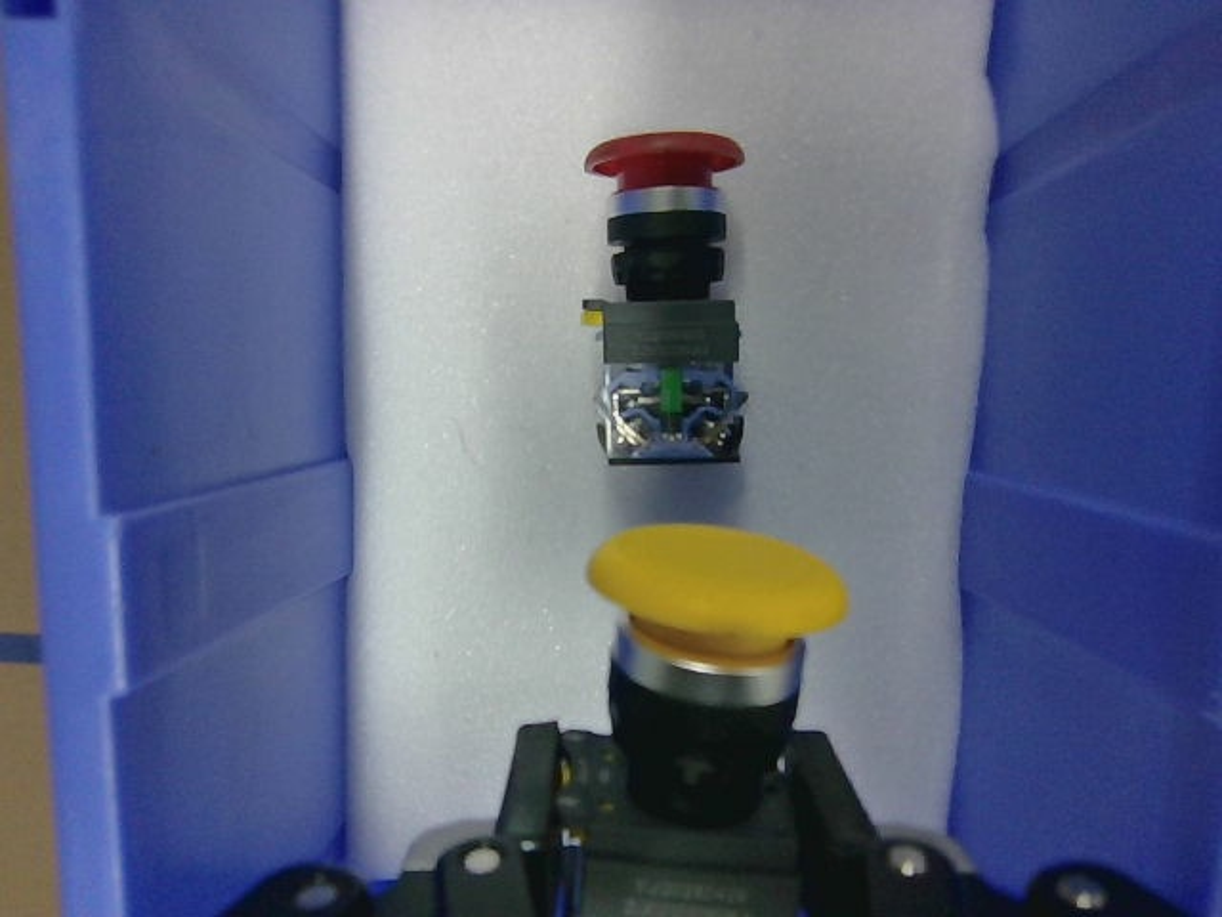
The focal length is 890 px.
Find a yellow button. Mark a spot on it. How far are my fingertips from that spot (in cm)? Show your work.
Where the fingertips would meet: pixel (684, 779), depth ≈ 16.0 cm
Yellow button: pixel (718, 585), depth ≈ 13.2 cm
Ahead = object depth − fingertip depth = 13.2 − 16.0 = -2.8 cm
Right of the fingertips ≈ 0.3 cm
Down from the fingertips ≈ -3.9 cm
Straight-line distance = √(ahead² + right² + down²) = √((-2.8)² + 0.3² + (-3.9)²) = 4.8 cm
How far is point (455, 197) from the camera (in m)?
0.24
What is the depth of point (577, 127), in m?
0.23
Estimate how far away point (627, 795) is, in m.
0.14
